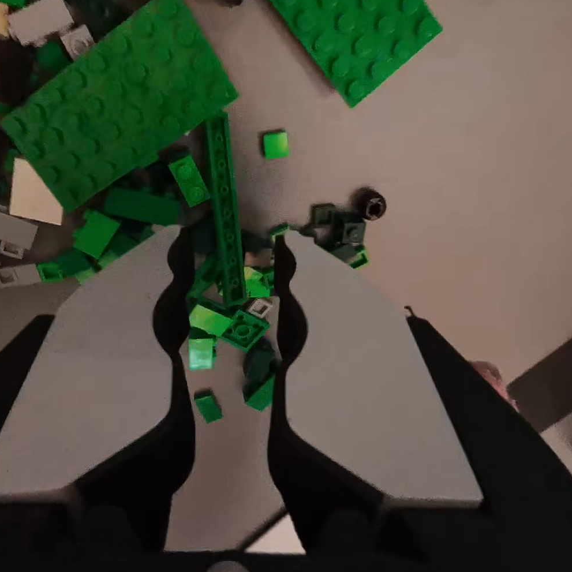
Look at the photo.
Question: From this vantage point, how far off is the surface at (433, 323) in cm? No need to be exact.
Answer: around 21 centimeters

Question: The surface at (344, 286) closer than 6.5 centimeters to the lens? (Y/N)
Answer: N

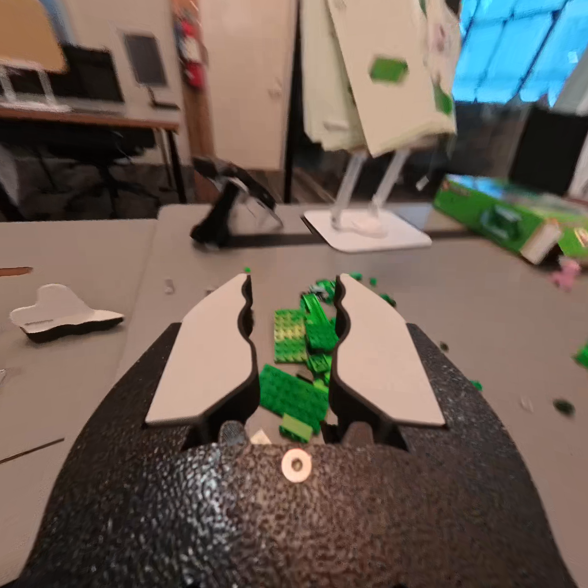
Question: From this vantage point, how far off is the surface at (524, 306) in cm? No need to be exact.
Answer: around 36 centimeters

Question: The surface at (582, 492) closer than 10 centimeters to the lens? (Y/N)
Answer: N

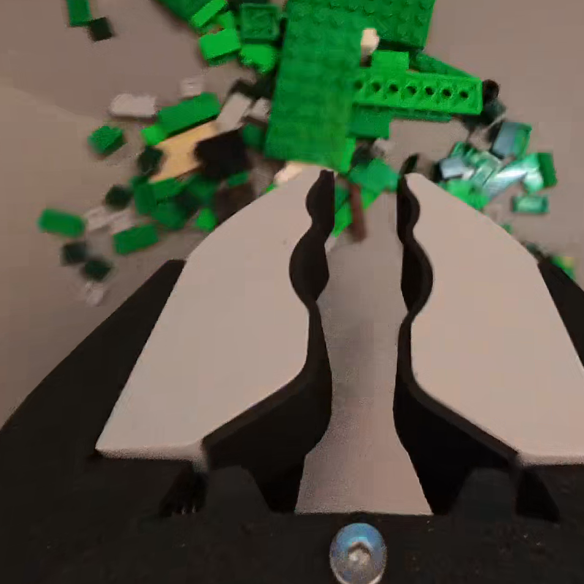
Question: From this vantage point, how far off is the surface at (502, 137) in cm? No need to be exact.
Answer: around 20 centimeters

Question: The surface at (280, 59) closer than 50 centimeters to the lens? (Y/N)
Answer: Y

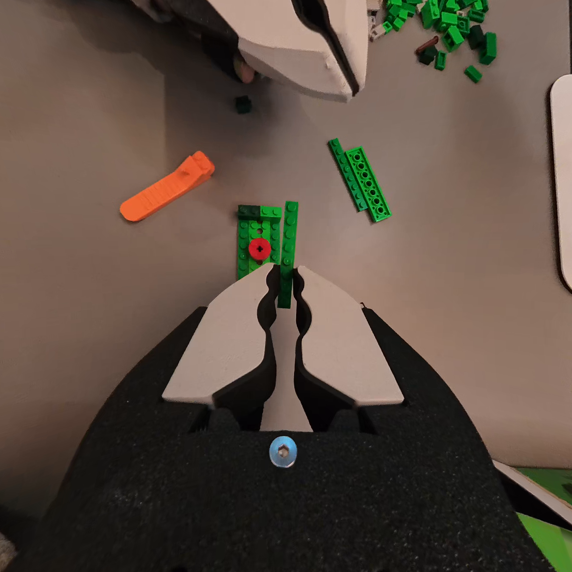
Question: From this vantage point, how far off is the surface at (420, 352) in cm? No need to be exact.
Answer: around 20 centimeters

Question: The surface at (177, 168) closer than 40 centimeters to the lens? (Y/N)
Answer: Y

